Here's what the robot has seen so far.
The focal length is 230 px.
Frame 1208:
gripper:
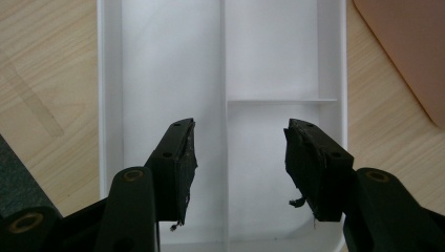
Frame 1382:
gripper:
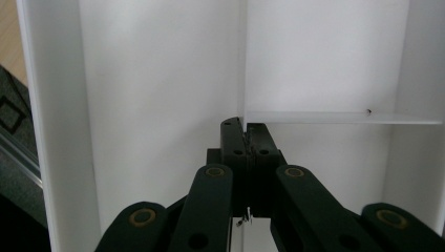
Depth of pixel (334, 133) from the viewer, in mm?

About 178 millimetres.

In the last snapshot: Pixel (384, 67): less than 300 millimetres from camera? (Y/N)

Y

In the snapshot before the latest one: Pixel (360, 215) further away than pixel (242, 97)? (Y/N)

N

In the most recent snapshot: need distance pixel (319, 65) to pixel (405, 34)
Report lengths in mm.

approx 67 millimetres

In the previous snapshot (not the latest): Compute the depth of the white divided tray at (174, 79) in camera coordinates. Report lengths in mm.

Somewhere near 170 millimetres.

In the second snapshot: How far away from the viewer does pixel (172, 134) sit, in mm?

Somewhere near 181 millimetres.

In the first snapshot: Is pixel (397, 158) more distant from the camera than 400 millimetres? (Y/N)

N

